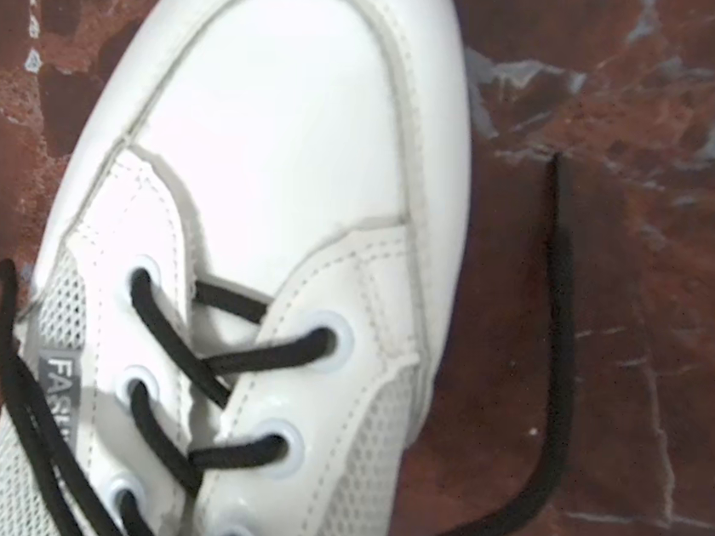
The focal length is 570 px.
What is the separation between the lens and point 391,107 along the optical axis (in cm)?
11.0

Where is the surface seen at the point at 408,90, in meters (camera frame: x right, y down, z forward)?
(0.007, -0.029, 0.111)

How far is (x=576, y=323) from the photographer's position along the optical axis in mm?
155

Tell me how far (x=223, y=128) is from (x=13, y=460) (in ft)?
0.243

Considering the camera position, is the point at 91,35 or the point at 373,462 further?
the point at 91,35

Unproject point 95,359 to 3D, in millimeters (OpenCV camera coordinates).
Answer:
(-48, 16, 99)

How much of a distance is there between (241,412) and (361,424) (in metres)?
0.020

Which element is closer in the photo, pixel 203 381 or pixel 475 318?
pixel 203 381

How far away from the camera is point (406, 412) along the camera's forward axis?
106 millimetres

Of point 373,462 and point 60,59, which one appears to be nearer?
point 373,462

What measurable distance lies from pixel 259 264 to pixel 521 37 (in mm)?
91

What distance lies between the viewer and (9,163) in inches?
6.01

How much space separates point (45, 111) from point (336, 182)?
103 millimetres

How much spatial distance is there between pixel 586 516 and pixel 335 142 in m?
0.103

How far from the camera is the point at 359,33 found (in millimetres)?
110

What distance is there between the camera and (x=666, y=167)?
0.516ft

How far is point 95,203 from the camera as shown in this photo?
0.349 feet

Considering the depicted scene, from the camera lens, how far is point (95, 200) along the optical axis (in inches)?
4.19

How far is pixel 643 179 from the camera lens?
0.157 meters

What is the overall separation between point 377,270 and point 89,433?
58mm

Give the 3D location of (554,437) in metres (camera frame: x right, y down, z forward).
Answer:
(0.043, 0.037, 0.153)
